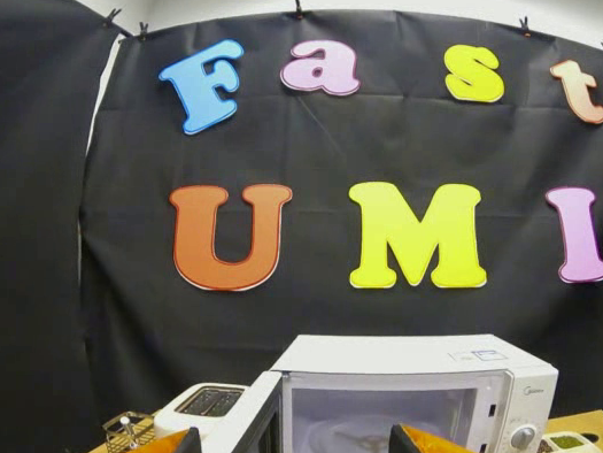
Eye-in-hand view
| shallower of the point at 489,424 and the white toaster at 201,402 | The point at 489,424. |
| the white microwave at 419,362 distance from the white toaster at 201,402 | 32.7 centimetres. |
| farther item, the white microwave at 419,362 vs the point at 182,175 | The point at 182,175. |
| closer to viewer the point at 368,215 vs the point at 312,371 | The point at 312,371. |
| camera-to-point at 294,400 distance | 46.4 centimetres. |
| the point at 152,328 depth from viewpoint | 81.3 centimetres. |
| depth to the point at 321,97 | 93.2 centimetres. |
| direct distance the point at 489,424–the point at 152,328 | 76.2 centimetres. |
